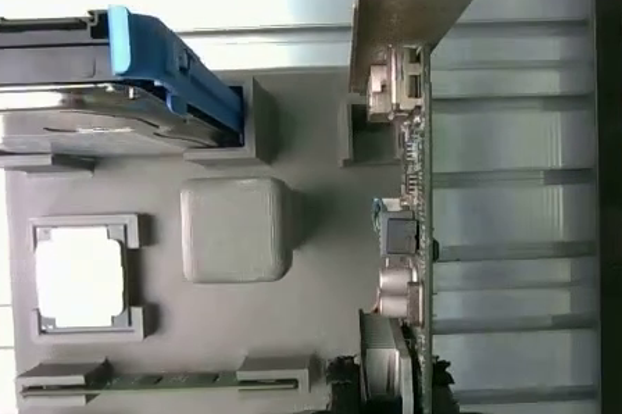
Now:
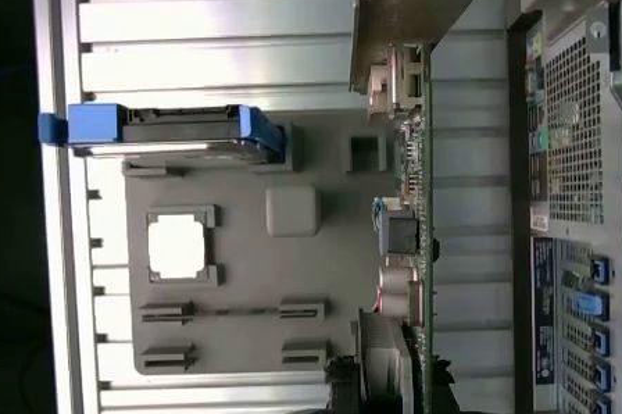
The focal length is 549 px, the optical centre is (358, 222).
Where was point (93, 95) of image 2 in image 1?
out of view
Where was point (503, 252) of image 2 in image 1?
[583, 284]
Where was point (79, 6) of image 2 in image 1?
out of view
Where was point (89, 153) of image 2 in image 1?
out of view
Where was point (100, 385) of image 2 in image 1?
out of view
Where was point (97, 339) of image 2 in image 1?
out of view
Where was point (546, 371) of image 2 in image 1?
out of view
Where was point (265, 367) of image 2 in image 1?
out of view
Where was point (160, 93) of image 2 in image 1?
hidden
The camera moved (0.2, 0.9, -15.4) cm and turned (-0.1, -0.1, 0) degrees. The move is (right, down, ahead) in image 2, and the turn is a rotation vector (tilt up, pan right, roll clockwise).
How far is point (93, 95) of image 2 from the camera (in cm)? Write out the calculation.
Same point in image 1: out of view, so can't triangulate
Depth by eye ≈ 44.9 cm
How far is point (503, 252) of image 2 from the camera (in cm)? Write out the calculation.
Same point in image 1: (583, 284)
Lens distortion: small
Without the rotation = (583, 284) rotated by (0.1, 0.1, 0) degrees = (584, 283)
Shift in x = 584 − 503 = 81 px
Pixels from centre = 584 − 358 = 226 px
Depth = (focal length × move right − pixels from centre × move ahead) / shift = (549 × 0.2 − 226 × (-15.4)) / 81 = (109.8 − (-3480.4)) / 81 = 3590.2 / 81 = 44.3 cm
